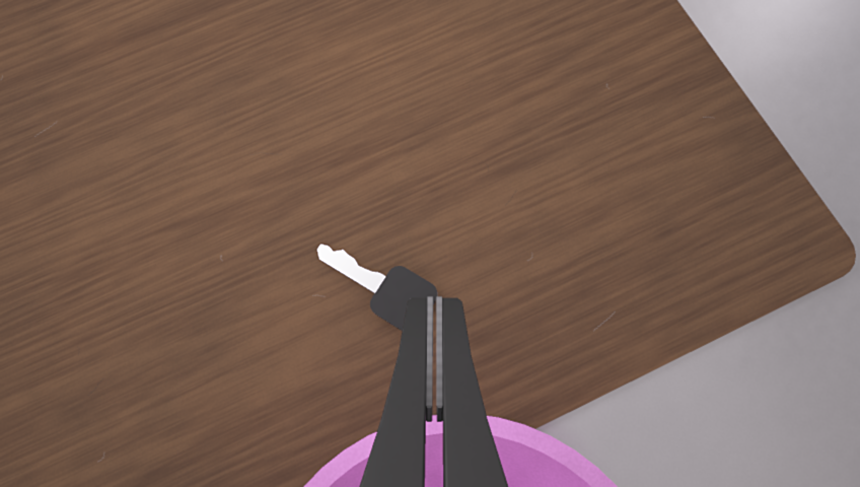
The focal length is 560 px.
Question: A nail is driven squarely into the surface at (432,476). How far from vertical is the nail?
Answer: 57 deg

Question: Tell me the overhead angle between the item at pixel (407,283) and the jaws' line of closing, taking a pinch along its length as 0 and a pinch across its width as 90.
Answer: 31 deg

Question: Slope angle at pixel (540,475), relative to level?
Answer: 62 deg

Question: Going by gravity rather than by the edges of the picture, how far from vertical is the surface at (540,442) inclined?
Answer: 90 deg

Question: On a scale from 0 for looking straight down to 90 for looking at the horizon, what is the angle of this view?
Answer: 17 deg

